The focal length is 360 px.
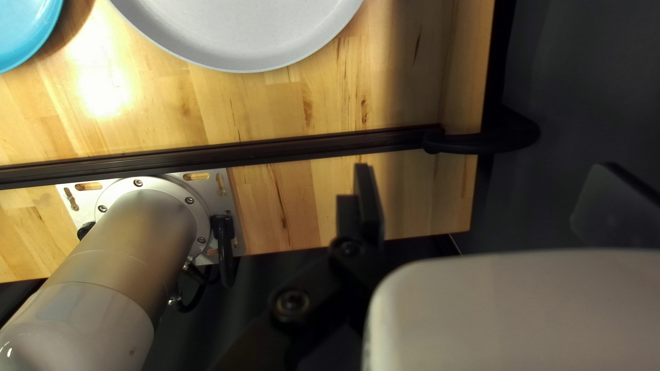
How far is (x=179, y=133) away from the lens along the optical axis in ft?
1.256

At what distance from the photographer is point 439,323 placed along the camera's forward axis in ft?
0.217

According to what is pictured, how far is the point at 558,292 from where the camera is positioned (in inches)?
2.73

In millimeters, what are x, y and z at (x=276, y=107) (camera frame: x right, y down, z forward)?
(-51, -79, 375)

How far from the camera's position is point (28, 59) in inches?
13.42

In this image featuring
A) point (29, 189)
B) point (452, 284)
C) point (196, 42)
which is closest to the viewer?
point (452, 284)

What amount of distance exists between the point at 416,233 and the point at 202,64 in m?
0.315

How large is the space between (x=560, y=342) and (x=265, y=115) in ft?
1.142

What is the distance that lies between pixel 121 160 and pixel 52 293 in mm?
162

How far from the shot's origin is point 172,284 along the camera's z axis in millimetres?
334

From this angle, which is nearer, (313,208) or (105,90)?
(105,90)

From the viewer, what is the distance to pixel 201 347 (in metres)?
0.483

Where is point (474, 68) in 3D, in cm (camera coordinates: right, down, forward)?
(15.0, -11.7, 36.8)

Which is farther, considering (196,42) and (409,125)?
(409,125)

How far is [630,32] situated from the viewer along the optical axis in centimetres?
31.1

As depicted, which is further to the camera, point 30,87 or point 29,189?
point 29,189

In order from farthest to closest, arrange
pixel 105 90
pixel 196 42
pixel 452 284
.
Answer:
pixel 105 90 > pixel 196 42 > pixel 452 284

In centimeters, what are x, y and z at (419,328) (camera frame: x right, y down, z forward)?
(1.7, 2.6, 6.6)

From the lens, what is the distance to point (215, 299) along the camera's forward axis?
20.70 inches

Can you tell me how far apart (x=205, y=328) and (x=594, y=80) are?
0.542m

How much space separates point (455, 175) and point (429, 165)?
0.035 metres

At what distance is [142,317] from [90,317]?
3.7 cm

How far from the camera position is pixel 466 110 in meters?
0.389
